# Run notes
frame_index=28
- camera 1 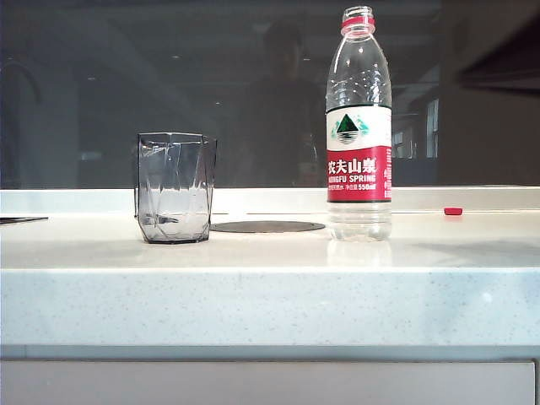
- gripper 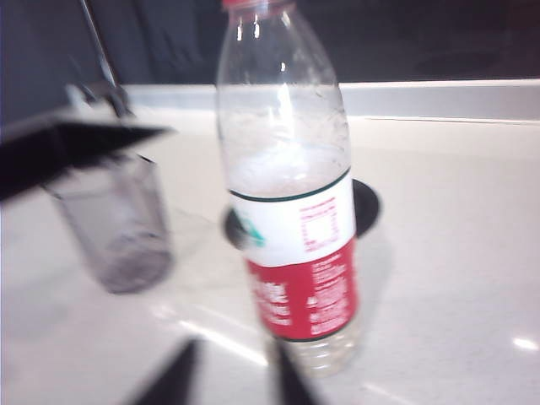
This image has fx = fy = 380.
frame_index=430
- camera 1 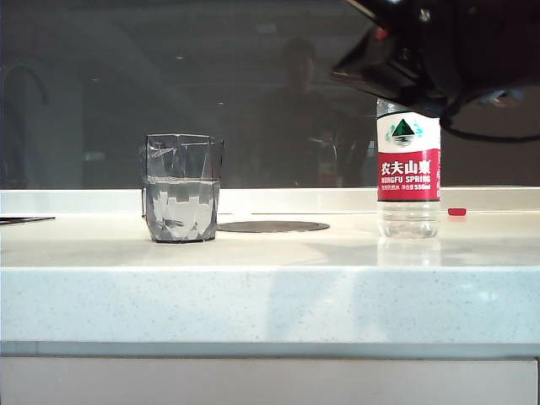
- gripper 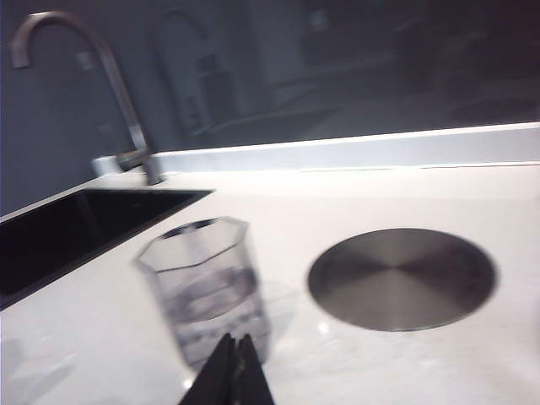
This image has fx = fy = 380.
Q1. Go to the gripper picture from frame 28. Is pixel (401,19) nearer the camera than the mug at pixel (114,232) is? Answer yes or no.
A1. no

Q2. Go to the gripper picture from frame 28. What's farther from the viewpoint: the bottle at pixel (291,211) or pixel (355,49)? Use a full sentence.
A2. Checking the bottle at pixel (291,211) against pixel (355,49), the farther from the camera turns out to be pixel (355,49).

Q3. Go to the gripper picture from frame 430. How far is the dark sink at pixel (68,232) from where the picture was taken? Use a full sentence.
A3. The distance between the lens and the dark sink at pixel (68,232) is 0.752 m.

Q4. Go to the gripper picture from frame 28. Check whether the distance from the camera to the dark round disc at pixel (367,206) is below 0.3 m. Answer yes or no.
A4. no

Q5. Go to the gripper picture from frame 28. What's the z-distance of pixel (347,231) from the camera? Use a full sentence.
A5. The z-distance from the camera to pixel (347,231) is 0.191 m.

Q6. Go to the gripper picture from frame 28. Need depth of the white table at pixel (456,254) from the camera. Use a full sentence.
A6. The camera sees the white table at pixel (456,254) at a depth of 0.313 m.

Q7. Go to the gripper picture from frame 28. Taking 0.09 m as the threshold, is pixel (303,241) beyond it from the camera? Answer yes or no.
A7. yes

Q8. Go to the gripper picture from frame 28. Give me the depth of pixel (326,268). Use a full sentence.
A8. The camera is separated from pixel (326,268) by 0.190 m.

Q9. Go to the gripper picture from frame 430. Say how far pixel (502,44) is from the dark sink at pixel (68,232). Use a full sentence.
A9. The distance of pixel (502,44) from the dark sink at pixel (68,232) is about 0.791 m.

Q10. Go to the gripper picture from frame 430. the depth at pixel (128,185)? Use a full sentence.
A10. The picture puts pixel (128,185) at a depth of 0.935 m.

